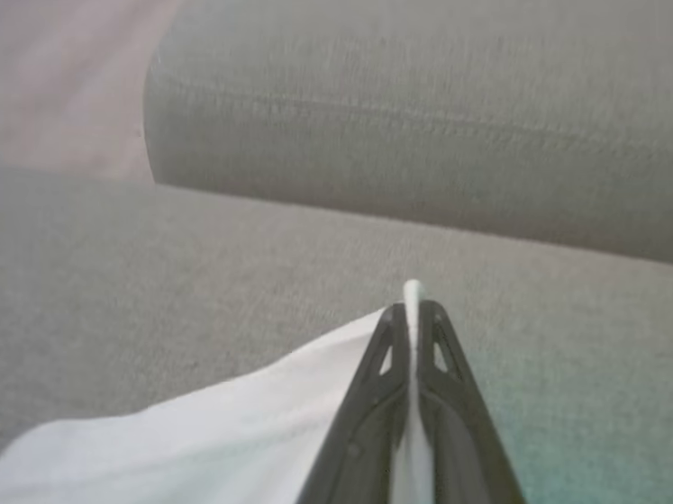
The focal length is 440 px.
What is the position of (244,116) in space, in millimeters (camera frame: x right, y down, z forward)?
(-57, -86, 301)

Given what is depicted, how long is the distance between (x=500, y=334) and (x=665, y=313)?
0.203 feet

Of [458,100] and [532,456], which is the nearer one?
[532,456]

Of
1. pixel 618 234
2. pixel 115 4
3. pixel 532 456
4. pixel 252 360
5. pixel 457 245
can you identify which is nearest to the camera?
pixel 532 456

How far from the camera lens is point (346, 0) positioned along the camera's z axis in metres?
0.304

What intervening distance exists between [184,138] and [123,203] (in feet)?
0.444

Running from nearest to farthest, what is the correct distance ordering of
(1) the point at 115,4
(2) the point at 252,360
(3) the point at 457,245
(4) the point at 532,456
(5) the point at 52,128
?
(4) the point at 532,456 < (2) the point at 252,360 < (3) the point at 457,245 < (5) the point at 52,128 < (1) the point at 115,4

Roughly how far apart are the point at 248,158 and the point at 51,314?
0.576ft

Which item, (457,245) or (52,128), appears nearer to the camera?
(457,245)

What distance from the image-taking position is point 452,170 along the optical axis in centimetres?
26.9

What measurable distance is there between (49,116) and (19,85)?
142mm

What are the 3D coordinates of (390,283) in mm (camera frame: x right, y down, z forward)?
(19, 11, 156)

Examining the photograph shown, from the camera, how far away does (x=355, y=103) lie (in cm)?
27.7

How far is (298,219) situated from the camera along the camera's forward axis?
186 mm

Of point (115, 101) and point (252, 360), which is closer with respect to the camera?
point (252, 360)

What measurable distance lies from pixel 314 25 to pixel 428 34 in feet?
0.242

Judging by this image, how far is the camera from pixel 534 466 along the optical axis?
10.7cm

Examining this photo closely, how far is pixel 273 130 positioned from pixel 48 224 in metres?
0.143

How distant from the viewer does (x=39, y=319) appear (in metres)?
0.159

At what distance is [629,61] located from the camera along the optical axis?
0.794 feet

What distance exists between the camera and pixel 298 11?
12.12 inches

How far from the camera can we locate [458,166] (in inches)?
10.50

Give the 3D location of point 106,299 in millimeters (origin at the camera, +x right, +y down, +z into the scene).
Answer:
(-77, 16, 162)
